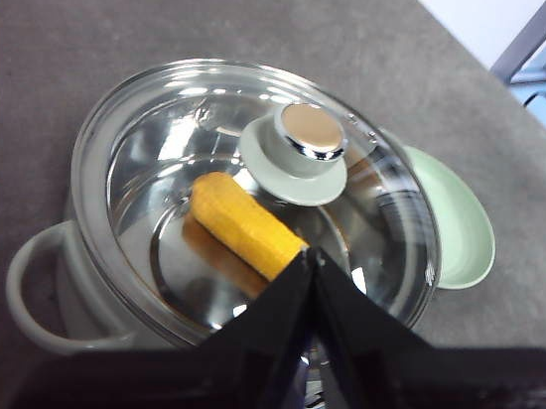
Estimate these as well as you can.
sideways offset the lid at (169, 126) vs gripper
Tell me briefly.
It's 105 millimeters to the left.
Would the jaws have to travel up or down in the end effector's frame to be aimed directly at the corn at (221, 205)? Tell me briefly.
It's down.
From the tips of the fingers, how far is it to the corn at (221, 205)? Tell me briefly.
approx 197 millimeters
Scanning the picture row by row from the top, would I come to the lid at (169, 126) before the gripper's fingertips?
Yes.
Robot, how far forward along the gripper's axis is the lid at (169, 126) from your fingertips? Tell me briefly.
207 millimeters forward.
